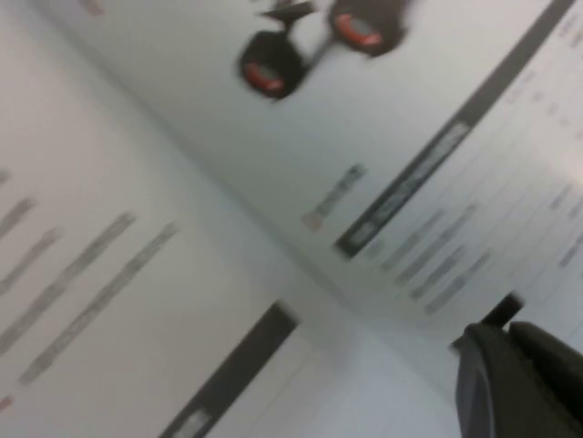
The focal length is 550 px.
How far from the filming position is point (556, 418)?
73 millimetres

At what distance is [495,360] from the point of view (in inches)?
3.61

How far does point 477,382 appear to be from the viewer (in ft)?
0.323

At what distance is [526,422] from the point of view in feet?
0.237

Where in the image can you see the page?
[274, 229]

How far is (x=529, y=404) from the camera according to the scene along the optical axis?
0.077m

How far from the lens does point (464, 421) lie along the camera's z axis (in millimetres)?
109

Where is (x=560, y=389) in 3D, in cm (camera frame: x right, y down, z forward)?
(4.2, 2.5, 8.5)

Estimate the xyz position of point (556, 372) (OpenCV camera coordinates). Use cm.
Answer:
(4.3, 2.4, 9.0)

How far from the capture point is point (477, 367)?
0.324ft

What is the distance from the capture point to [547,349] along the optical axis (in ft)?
0.315
